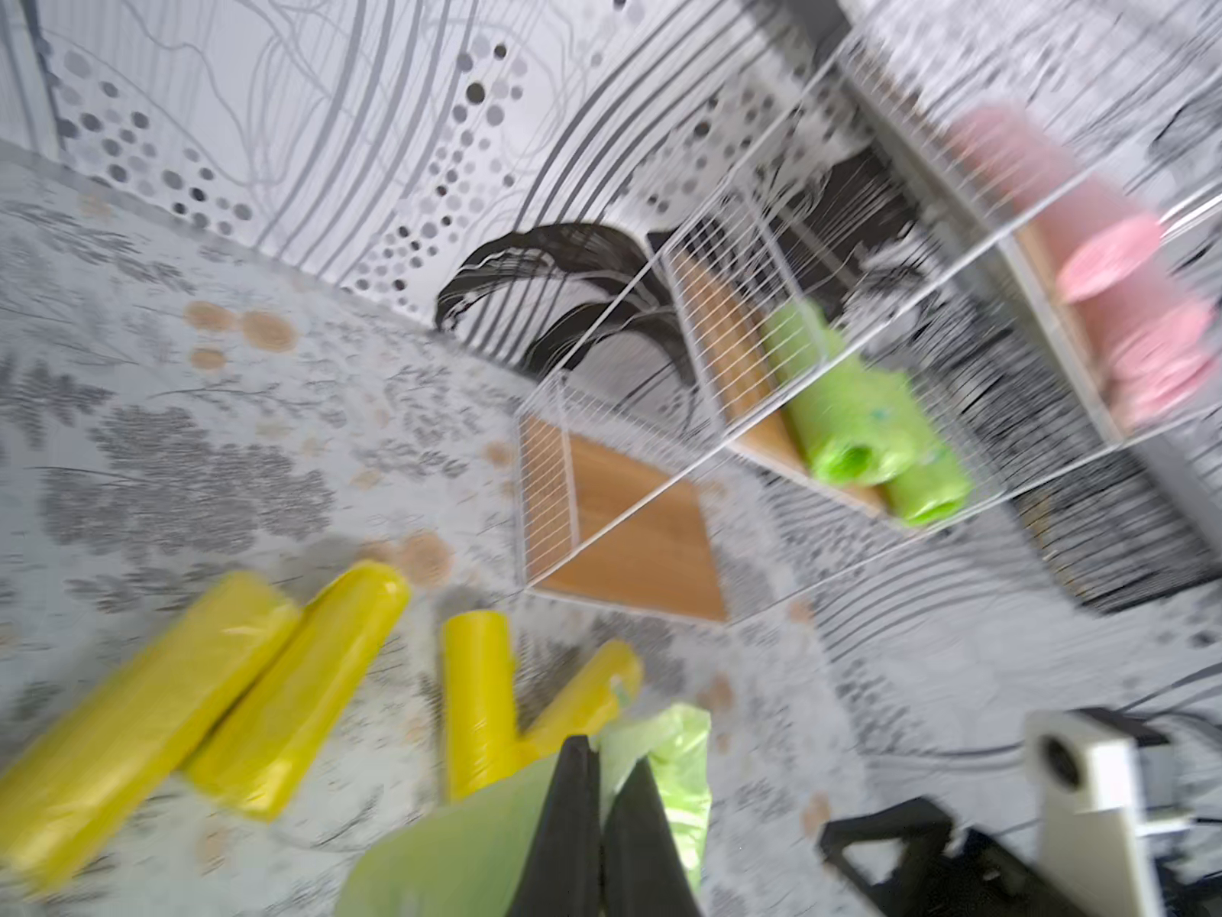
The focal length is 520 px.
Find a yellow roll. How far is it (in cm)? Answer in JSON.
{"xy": [58, 804], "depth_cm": 21.3}
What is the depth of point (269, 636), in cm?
29.5
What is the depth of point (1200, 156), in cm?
58.1
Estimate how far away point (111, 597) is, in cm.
29.2
